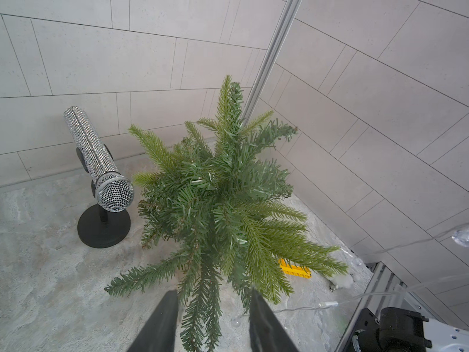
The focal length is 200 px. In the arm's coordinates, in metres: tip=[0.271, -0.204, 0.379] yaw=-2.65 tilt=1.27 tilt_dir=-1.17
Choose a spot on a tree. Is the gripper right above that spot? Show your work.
Tree: at (211, 206)
Spot straight below the gripper: below the image
Error right in the image ≈ 0.021 m
Error up in the image ≈ 0.126 m
Image right, in the arm's axes = (cos(yaw), sin(yaw)) = (cos(-2.65), sin(-2.65)) = (-0.882, -0.472)
Image up, in the arm's axes = (-sin(yaw), cos(yaw)) = (0.472, -0.882)
Move = error right * image right + error up * image up = 0.021 * (-0.882, -0.472) + 0.126 * (0.472, -0.882) = (0.041, -0.121) m
Goal = tip + move = (0.271, -0.204) + (0.041, -0.121) = (0.312, -0.325) m
Length of the move = sqrt(0.041^2 + (-0.121)^2) = 0.128 m
Lined up (within 0.02 m)? 0.128 >= 0.02, so no
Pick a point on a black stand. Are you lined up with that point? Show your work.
Black stand: at (103, 228)
Spot straight below the gripper: below the image
Error right in the image ≈ -0.167 m
Error up in the image ≈ 0.226 m
Image right, in the arm's axes = (cos(yaw), sin(yaw)) = (cos(-2.65), sin(-2.65)) = (-0.882, -0.472)
Image up, in the arm's axes = (-sin(yaw), cos(yaw)) = (0.472, -0.882)
Move = error right * image right + error up * image up = -0.167 * (-0.882, -0.472) + 0.226 * (0.472, -0.882) = (0.254, -0.121) m
Goal = tip + move = (0.271, -0.204) + (0.254, -0.121) = (0.525, -0.325) m
Length of the move = sqrt(0.254^2 + (-0.121)^2) = 0.281 m
Lined up (within 0.02 m)? 0.281 >= 0.02, so no
